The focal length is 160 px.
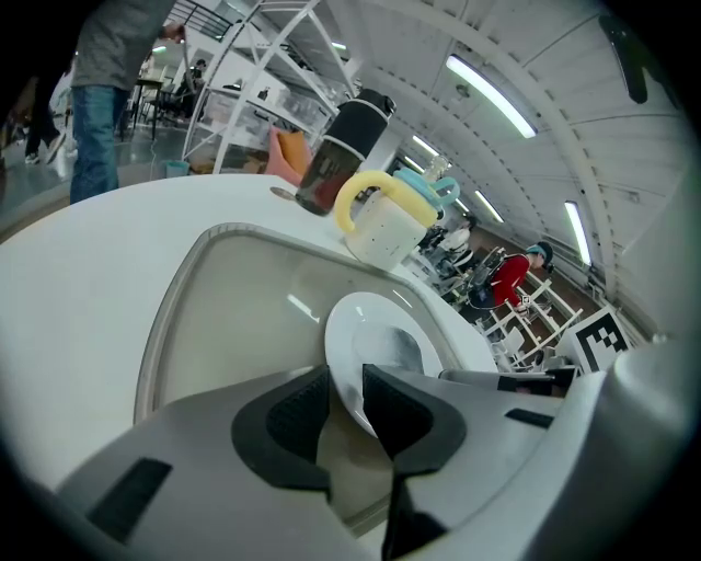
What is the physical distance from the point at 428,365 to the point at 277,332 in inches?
6.19

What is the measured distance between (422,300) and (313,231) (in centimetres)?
24.1

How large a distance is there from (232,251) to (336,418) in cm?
16.3

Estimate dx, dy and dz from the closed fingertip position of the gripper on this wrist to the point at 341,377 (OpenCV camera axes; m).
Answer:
(-0.014, 0.019, 0.005)

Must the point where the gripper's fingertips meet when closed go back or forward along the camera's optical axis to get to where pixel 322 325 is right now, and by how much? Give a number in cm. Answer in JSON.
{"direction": "forward", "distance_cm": 3.1}

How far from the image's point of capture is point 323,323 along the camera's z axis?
143 millimetres

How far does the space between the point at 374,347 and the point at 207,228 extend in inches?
7.87

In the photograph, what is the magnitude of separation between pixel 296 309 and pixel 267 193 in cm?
24.9

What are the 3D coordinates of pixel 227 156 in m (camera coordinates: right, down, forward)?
(-1.031, -1.073, 1.019)

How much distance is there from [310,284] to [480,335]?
1.856ft

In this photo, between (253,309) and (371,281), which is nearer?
(253,309)

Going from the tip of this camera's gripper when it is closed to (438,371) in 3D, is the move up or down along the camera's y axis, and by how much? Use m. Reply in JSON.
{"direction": "down", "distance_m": 0.049}

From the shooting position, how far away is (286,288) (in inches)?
5.72

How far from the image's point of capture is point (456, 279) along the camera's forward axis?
127.15 inches

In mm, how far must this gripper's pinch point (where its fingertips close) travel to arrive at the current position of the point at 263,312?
78

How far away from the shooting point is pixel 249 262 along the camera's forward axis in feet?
0.456

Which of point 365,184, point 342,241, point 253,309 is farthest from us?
point 342,241

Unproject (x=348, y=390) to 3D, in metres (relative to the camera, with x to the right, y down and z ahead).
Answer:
(0.000, 0.082, 0.112)

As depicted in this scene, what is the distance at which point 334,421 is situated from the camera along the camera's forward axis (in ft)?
0.293

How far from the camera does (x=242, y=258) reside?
0.137 m

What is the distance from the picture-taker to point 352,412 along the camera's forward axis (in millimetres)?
104

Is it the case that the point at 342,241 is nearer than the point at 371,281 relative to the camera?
No

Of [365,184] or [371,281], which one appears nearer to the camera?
[365,184]

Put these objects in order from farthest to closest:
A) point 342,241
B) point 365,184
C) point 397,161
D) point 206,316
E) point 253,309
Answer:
point 397,161 → point 342,241 → point 365,184 → point 253,309 → point 206,316

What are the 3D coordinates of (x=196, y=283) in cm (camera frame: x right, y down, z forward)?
(-11.0, 0.1, 9.6)

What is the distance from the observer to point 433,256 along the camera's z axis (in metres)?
2.940

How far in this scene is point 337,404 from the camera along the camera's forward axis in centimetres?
10.9
